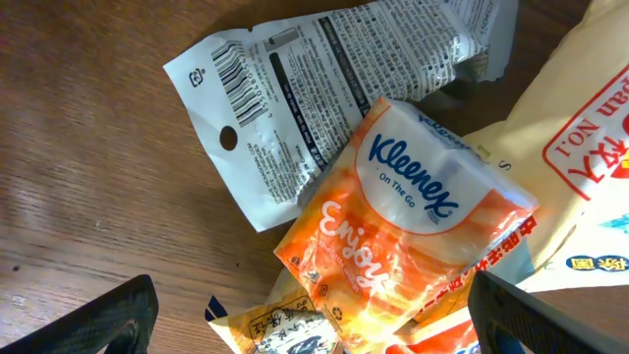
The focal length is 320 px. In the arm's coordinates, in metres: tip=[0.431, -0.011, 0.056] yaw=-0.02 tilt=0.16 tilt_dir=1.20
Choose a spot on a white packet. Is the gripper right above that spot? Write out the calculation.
White packet: pixel (295, 88)
Where the gripper would land: (310, 256)
Gap right in the image ≈ -0.005 m
Gap up in the image ≈ 0.056 m
Image right, in the arm's axes = (cos(yaw), sin(yaw)) = (cos(-0.02), sin(-0.02)) = (1.000, -0.020)
Image up, in the arm's axes = (-sin(yaw), cos(yaw)) = (0.020, 1.000)
Move = gap right × image right + gap up × image up = -0.005 × (1.000, -0.020) + 0.056 × (0.020, 1.000) = (-0.004, 0.056) m
New position = tip + move = (0.431, -0.011) + (-0.004, 0.056) = (0.427, 0.045) m
Length of the move = √((-0.004)² + 0.056²) = 0.056 m
Lined up (within 0.02 m)? 0.056 ≥ 0.02, so no
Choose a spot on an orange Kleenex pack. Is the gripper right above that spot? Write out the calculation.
Orange Kleenex pack: pixel (413, 226)
Where the gripper would land: (310, 256)
Gap right in the image ≈ 0.030 m
Gap up in the image ≈ 0.020 m
Image right, in the arm's axes = (cos(yaw), sin(yaw)) = (cos(-0.02), sin(-0.02)) = (1.000, -0.020)
Image up, in the arm's axes = (-sin(yaw), cos(yaw)) = (0.020, 1.000)
Move = gap right × image right + gap up × image up = 0.030 × (1.000, -0.020) + 0.020 × (0.020, 1.000) = (0.030, 0.019) m
New position = tip + move = (0.431, -0.011) + (0.030, 0.019) = (0.461, 0.008) m
Length of the move = √(0.030² + 0.019²) = 0.036 m
Lined up (within 0.02 m)? 0.036 ≥ 0.02, so no
